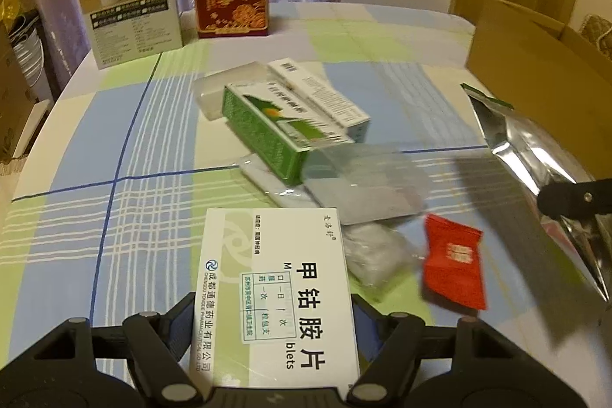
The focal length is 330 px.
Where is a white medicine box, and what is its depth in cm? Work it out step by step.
Location: (277, 295)
Edge pixels: (196, 300), (350, 303)
Apparent span = sqrt((350 - 196)^2 + (303 - 300)^2) = 154 px
Physical span: about 6.7 cm
Depth = focal length * physical span / apparent span = 330 * 6.7 / 154 = 14.4 cm
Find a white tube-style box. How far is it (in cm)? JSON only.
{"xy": [321, 95], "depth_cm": 26.3}
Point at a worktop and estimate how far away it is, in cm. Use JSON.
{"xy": [85, 212], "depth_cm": 23.6}
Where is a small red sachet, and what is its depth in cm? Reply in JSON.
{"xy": [454, 263], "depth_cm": 18.6}
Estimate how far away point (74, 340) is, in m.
0.07
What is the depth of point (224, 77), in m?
0.30
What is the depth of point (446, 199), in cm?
24.2
